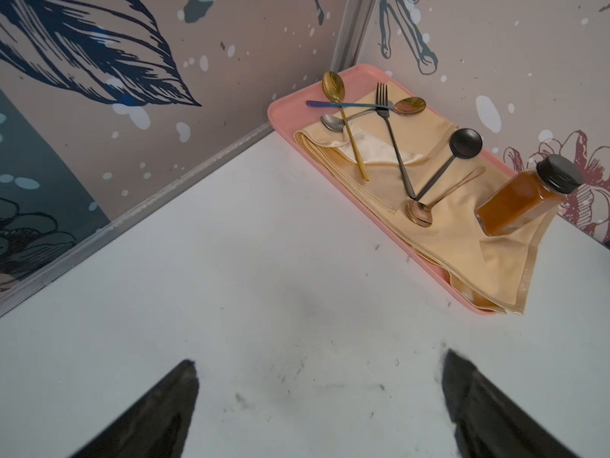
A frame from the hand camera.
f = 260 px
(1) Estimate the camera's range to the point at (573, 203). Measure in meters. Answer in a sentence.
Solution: The point at (573, 203) lies at roughly 0.410 metres from the camera.
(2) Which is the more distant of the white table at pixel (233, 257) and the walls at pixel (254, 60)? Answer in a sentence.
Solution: Comparing the walls at pixel (254, 60) and the white table at pixel (233, 257), the more distant object is the walls.
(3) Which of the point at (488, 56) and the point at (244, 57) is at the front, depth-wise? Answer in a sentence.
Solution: Of the point at (488, 56) and the point at (244, 57), the one in front from the camera's view is the point at (244, 57).
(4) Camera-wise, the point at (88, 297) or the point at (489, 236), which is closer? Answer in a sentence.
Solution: Of the two, the point at (88, 297) and the point at (489, 236), the one nearest the camera is the point at (88, 297).
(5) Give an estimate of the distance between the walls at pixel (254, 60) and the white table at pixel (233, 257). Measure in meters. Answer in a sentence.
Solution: The direct distance between the walls at pixel (254, 60) and the white table at pixel (233, 257) works out to 0.243 metres.
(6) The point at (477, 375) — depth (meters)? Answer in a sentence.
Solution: The point at (477, 375) appears at a camera distance of 0.078 metres.
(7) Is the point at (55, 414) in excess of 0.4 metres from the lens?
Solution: nope
